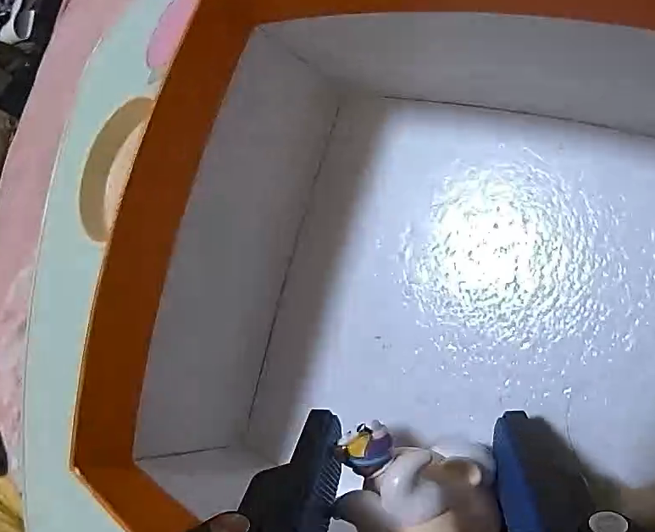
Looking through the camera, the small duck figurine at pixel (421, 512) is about 10 cm away.
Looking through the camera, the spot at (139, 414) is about 13 cm away.
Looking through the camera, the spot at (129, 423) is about 13 cm away.
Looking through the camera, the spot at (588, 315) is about 12 cm away.
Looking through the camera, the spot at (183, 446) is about 15 cm away.
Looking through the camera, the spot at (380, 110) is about 16 cm away.
